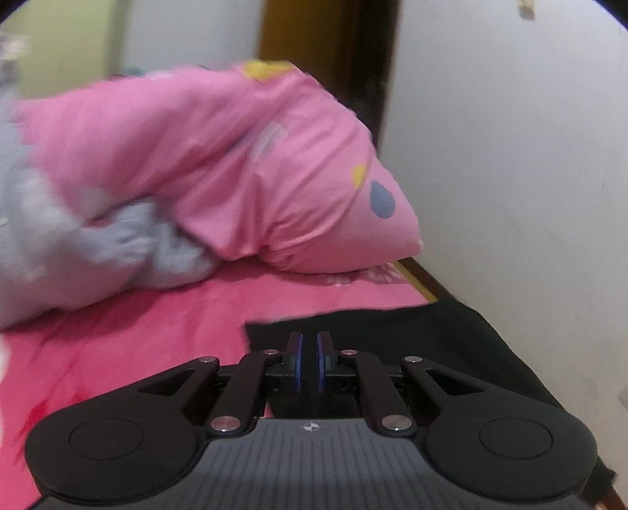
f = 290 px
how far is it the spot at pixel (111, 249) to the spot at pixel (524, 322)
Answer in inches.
I'd say 44.2 inches.
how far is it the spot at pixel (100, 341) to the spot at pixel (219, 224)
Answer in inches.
I'd say 7.2 inches.
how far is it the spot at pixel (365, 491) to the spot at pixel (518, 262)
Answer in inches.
I'd say 42.0 inches.
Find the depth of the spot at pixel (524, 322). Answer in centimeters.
It's 80.7 centimeters away.
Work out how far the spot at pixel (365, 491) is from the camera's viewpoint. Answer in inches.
Looks like 1.4 inches.
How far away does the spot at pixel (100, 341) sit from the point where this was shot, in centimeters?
Around 23.6 centimeters.
